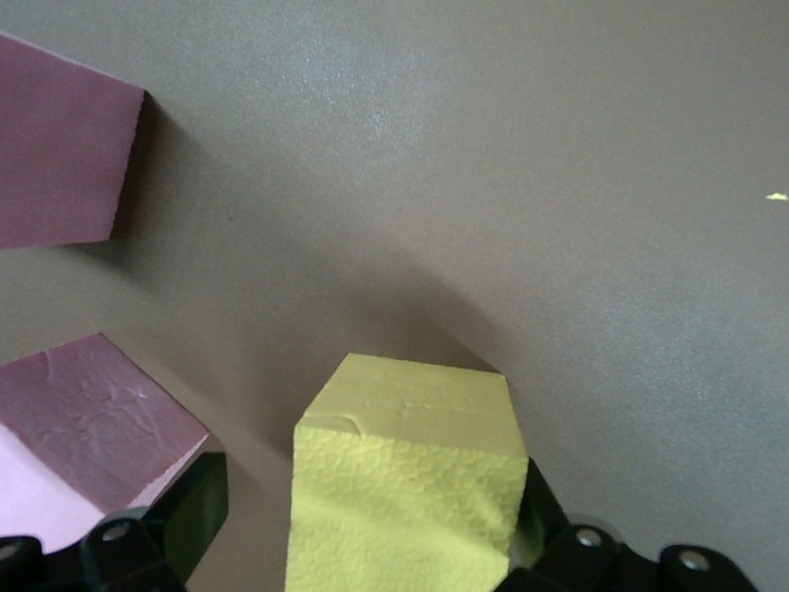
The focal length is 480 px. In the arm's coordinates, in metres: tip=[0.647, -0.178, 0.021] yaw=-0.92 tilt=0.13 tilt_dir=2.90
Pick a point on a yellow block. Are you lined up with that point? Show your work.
Yellow block: at (407, 489)
Where the gripper would land: (368, 481)
Error right in the image ≈ 0.017 m
Error up in the image ≈ 0.022 m
Image right, in the arm's axes = (cos(yaw), sin(yaw)) = (cos(-0.92), sin(-0.92)) = (0.606, -0.796)
Image up, in the arm's axes = (-sin(yaw), cos(yaw)) = (0.796, 0.606)
Move = error right × image right + error up × image up = 0.017 × (0.606, -0.796) + 0.022 × (0.796, 0.606) = (0.028, 0.000) m
Goal = tip + move = (0.647, -0.178) + (0.028, 0.000) = (0.675, -0.178) m
Length of the move = √(0.028² + 0.000²) = 0.028 m
Lined up (within 0.02 m)? 0.028 ≥ 0.02, so no
